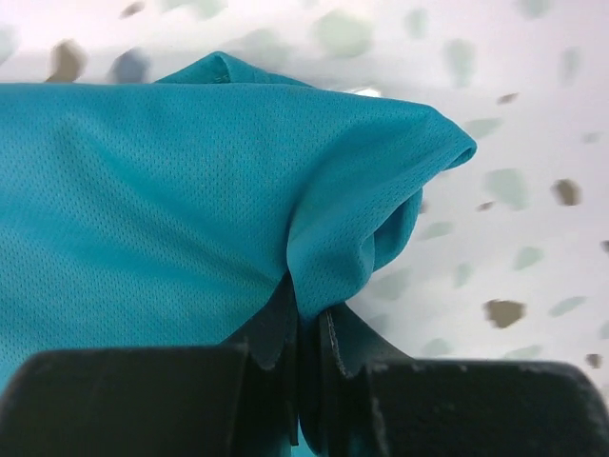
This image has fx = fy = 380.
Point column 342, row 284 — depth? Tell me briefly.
11.4 cm.

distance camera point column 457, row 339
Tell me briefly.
Somewhere near 17.6 cm.

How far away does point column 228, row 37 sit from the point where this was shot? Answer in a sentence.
That's 12.8 cm.

